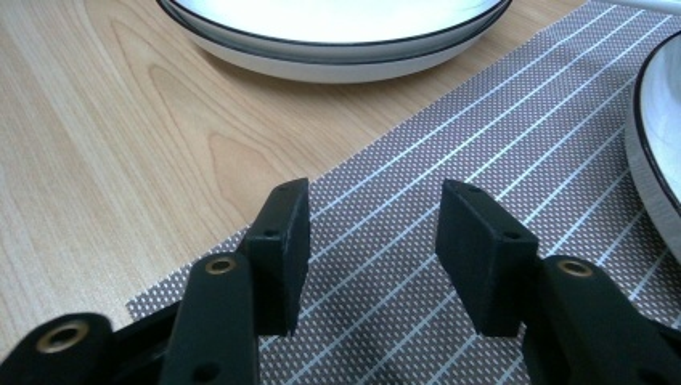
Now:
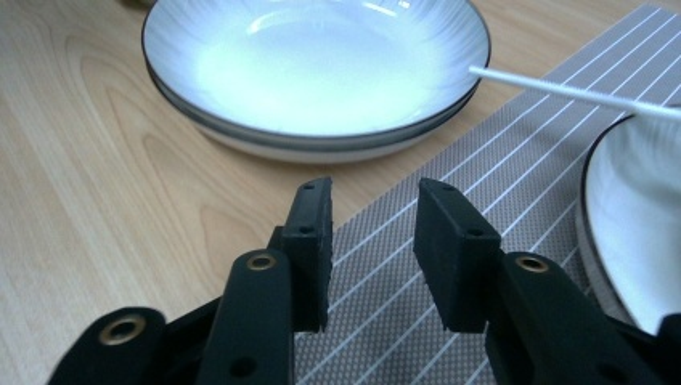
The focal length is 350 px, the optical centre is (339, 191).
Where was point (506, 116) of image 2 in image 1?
[541, 44]
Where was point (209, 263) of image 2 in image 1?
[217, 188]
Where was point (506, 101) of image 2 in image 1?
[539, 30]
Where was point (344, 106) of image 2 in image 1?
[362, 32]
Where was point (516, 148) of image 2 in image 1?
[552, 76]
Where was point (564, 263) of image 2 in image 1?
[607, 192]
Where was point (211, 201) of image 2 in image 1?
[219, 128]
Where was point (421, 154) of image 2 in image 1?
[446, 83]
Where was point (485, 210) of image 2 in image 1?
[517, 138]
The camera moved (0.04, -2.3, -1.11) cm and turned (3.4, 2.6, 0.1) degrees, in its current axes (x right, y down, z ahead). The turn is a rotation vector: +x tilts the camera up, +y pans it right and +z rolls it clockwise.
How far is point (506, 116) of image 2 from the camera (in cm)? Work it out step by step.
In image 1: (541, 44)
Lens distortion: small
Without the rotation = (541, 44) rotated by (-3.4, -2.6, -0.1) degrees = (516, 71)
Parallax in y = 71 − 116 = -45 px
Pixels from centre = 71 − 191 = -120 px
Depth = (focal length × move down − pixels from centre × move ahead) ÷ parallax = (350 × (-2.3) − (-120) × (-1.11)) ÷ (-45) = (-805 − 133.2) ÷ (-45) = -938.2 ÷ (-45) = 20.8 cm
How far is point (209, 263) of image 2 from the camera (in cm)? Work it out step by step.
In image 1: (217, 188)
Lens distortion: small
Without the rotation = (217, 188) rotated by (-3.4, -2.6, -0.1) degrees = (199, 209)
Parallax in y = 209 − 263 = -54 px
Pixels from centre = 209 − 191 = 18 px
Depth = (focal length × move down − pixels from centre × move ahead) ÷ parallax = (350 × (-2.3) − 18 × (-1.11)) ÷ (-54) = (-805 − (-19.98)) ÷ (-54) = -785.02 ÷ (-54) = 14.5 cm
